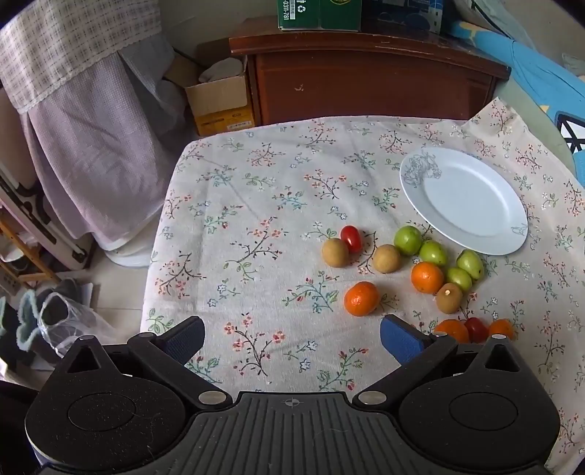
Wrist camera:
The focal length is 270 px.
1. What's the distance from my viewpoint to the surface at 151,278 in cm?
26.9
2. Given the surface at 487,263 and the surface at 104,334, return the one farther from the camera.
surface at 104,334
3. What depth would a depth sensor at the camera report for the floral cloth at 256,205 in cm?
32.4
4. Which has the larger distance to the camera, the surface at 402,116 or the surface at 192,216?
surface at 402,116
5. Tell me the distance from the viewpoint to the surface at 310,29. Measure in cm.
28.6
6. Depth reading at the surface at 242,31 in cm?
32.2
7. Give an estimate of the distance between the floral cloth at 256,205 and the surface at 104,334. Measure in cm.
44.9
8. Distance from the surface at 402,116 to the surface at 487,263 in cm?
30.6
